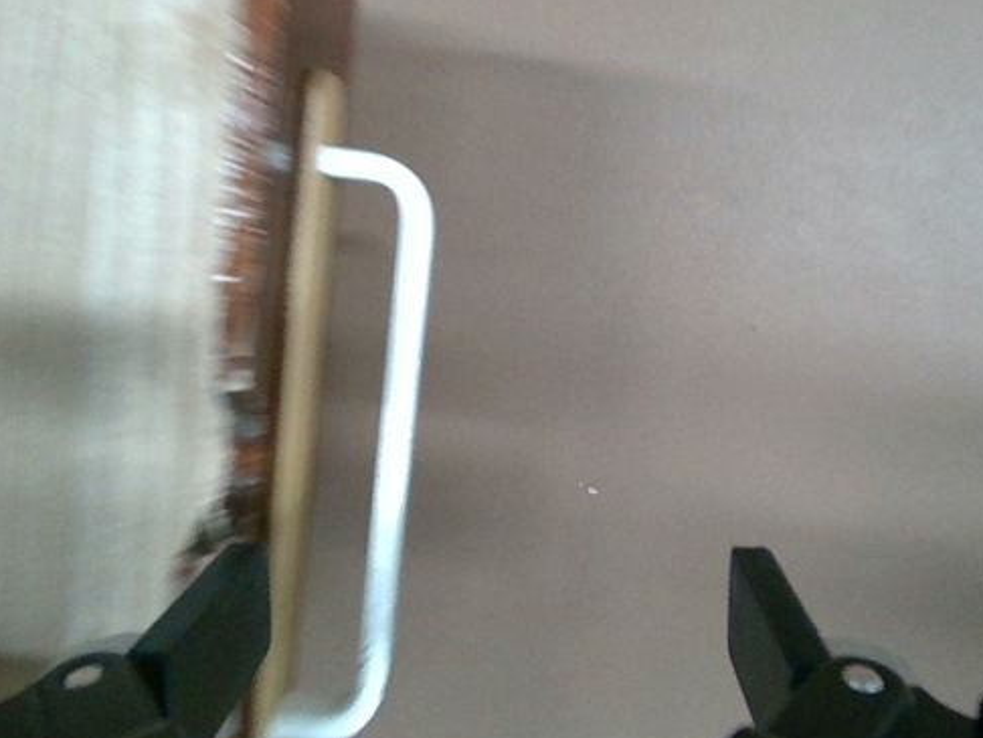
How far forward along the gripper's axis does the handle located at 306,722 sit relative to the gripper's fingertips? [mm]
That'd be 47 millimetres.
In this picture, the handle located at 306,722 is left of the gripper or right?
The handle located at 306,722? left.
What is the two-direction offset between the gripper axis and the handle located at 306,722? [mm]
Shift 57 millimetres left and 62 millimetres down.
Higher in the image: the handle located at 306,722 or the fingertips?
The fingertips are higher in the image.
